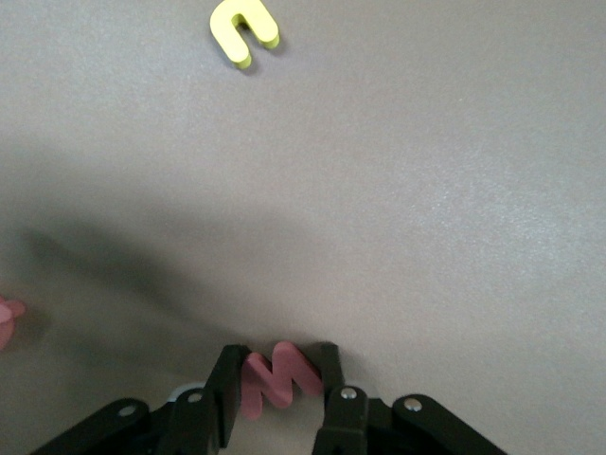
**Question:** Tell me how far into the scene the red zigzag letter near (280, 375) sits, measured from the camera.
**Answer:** around 15.2cm

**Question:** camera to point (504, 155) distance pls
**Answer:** around 15.3cm

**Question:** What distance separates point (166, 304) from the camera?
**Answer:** around 16.0cm

